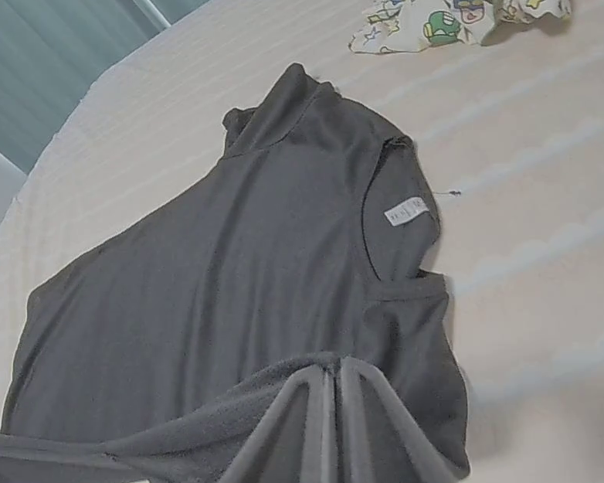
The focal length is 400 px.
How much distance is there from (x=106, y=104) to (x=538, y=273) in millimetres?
1230

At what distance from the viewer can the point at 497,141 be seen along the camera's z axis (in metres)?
0.307

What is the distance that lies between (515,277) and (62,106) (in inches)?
96.35

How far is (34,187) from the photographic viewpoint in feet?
3.432

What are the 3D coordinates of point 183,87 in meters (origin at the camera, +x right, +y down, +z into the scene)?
(-0.256, -0.317, 0.790)

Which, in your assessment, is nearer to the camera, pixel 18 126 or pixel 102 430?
pixel 102 430

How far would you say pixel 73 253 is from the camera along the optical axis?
2.070ft

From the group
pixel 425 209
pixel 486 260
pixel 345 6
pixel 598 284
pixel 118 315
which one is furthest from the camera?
pixel 345 6

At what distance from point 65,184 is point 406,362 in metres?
0.916

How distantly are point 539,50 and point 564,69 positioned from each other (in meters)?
0.041

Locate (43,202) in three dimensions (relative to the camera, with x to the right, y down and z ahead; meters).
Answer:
(-0.643, -0.075, 0.901)

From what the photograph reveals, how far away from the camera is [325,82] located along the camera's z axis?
461 mm

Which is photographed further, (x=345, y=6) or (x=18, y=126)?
(x=18, y=126)

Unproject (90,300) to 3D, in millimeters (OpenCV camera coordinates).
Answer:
(-282, 86, 512)

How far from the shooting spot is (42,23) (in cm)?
157.8

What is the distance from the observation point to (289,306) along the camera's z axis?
1.099 ft

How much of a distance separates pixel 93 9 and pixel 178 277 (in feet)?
5.776

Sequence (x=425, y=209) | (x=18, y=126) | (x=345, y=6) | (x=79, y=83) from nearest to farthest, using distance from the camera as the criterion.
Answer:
(x=425, y=209)
(x=345, y=6)
(x=79, y=83)
(x=18, y=126)

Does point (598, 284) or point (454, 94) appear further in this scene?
point (454, 94)

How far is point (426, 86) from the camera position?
1.271ft

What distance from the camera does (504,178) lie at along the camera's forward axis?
287mm

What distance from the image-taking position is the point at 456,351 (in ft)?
0.810

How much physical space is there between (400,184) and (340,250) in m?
0.077
